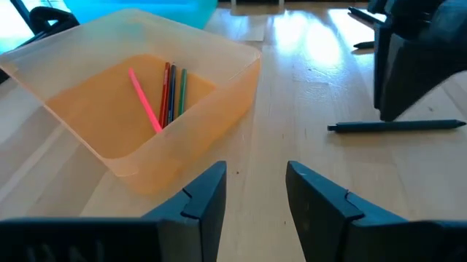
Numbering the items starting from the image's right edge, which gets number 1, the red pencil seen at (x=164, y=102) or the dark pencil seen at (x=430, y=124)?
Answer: the dark pencil
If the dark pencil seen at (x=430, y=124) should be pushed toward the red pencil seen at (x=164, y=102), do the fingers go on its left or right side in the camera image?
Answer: right
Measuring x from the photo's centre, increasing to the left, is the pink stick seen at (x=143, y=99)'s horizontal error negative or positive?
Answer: positive
